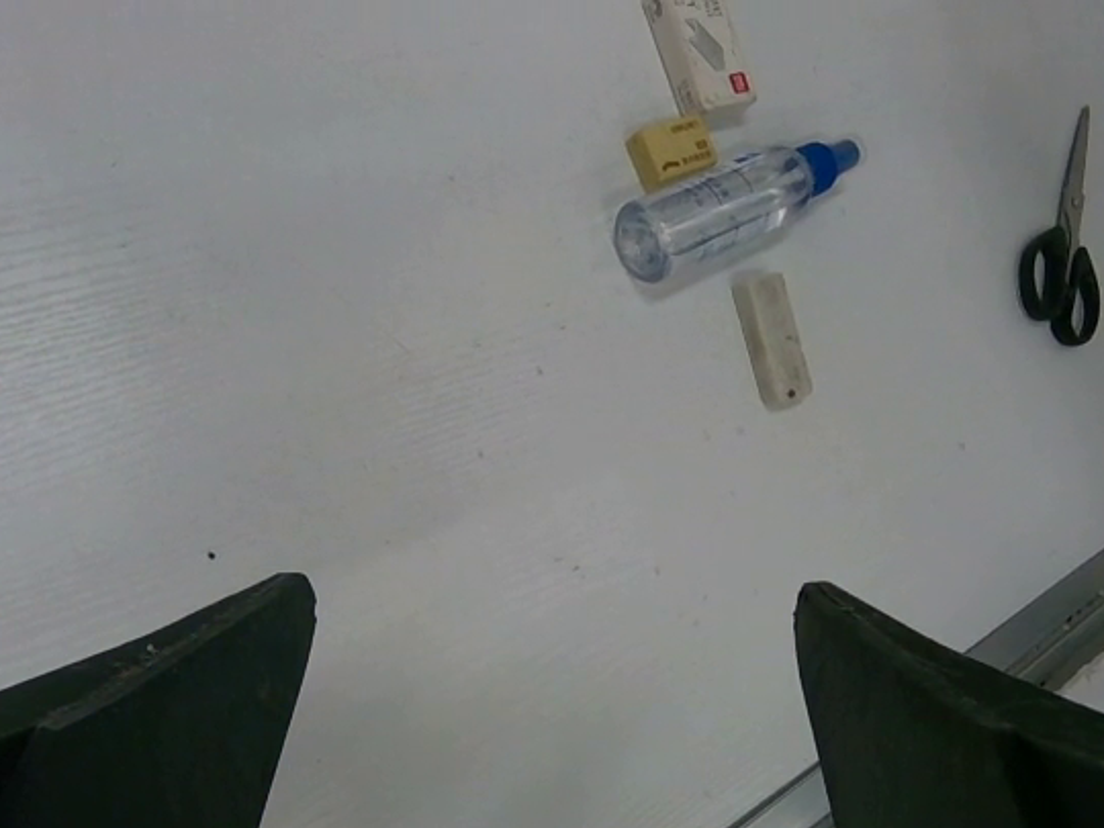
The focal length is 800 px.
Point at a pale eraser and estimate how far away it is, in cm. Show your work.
Pixel: (761, 297)
Edges: (755, 277), (790, 405)
Apparent size = √((790 − 755)² + (405 − 277)²) = 133 px
Physical size ≈ 5.5 cm
Depth = focal length × physical size ÷ apparent size = 800 × 5.5 ÷ 133 = 33.1 cm
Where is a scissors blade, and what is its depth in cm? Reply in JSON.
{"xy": [1074, 178], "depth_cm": 46.2}
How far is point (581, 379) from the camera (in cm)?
30.1
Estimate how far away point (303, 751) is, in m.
0.245
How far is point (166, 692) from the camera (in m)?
0.096
